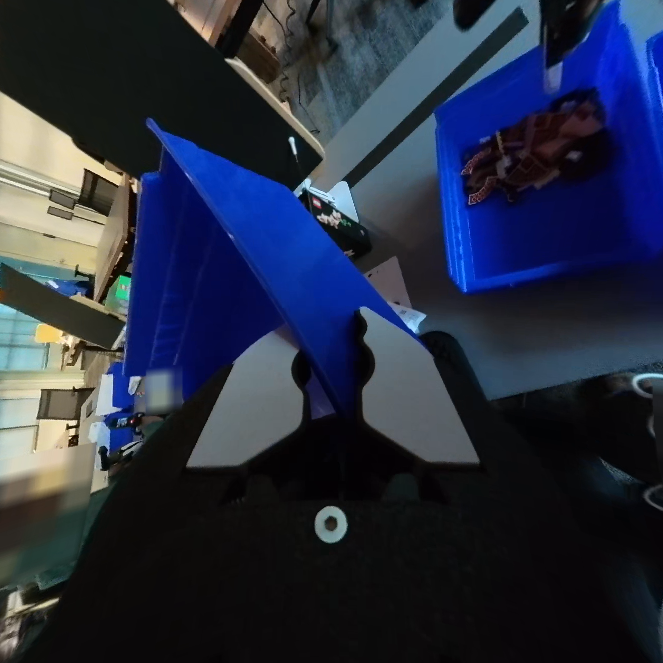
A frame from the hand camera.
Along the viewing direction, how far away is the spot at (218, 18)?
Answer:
Maybe 4.1 feet.
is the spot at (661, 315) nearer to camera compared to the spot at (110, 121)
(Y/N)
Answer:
Y
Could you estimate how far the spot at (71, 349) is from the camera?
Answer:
The camera is 12.3 feet from the spot at (71, 349).
